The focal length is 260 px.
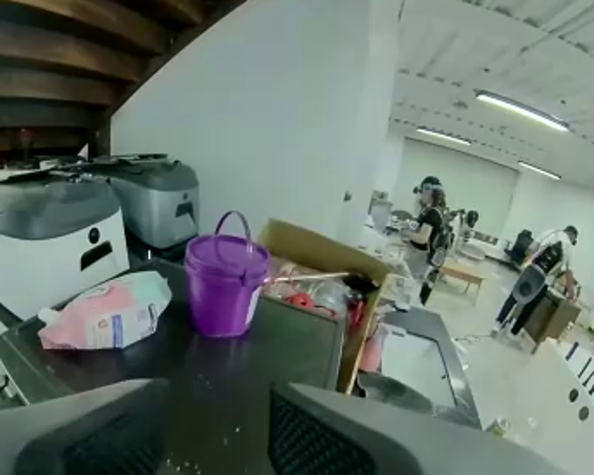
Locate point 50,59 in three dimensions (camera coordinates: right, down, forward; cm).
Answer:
(-106.1, -89.1, 73.8)

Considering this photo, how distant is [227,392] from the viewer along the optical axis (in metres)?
0.365

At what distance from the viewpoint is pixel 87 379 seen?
285 millimetres

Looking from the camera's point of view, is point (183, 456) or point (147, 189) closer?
point (183, 456)

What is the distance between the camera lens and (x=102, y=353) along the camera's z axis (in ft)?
1.124

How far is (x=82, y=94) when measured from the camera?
3.703 feet

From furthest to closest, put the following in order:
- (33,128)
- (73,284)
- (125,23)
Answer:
(33,128) > (125,23) > (73,284)

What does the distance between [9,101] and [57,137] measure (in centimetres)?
52.5

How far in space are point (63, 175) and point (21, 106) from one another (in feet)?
3.608

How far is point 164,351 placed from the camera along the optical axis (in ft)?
1.317

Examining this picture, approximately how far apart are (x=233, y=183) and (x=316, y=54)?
83.7 cm

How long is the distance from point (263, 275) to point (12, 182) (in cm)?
76.3

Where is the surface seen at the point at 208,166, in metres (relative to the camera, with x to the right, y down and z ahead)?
(-0.518, -0.438, 1.490)

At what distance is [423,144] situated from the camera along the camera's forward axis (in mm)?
5465

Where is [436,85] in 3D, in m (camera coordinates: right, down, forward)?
(1.884, -1.930, 3.174)

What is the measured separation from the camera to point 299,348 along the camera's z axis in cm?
51.8

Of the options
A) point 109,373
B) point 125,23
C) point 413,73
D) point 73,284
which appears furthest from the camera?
point 413,73

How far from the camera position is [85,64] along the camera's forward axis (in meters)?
0.930

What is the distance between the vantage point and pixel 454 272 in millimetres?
3875

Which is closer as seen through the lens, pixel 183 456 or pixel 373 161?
pixel 183 456

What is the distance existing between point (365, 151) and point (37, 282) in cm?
173.8

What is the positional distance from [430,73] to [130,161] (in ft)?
11.339

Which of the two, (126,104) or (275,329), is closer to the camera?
(275,329)
